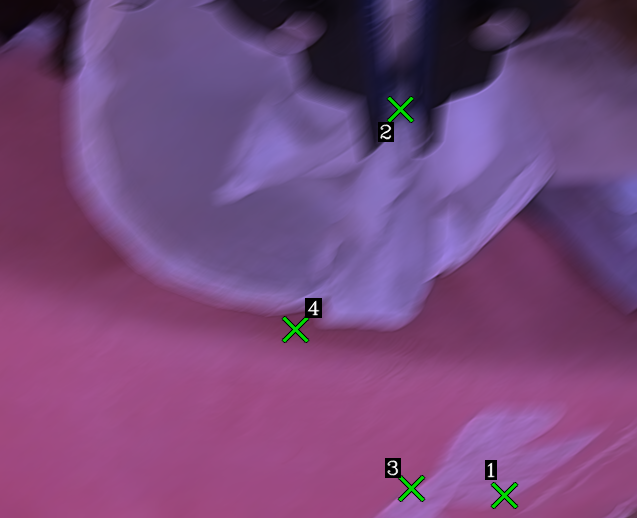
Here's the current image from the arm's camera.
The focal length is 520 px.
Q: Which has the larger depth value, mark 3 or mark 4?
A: Mark 3 is the farther one.
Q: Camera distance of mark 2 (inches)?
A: Depth: 4.5 inches.
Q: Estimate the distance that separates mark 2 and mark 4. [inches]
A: My estimate is 9.1 inches.
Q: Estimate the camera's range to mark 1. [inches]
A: About 22.6 inches.
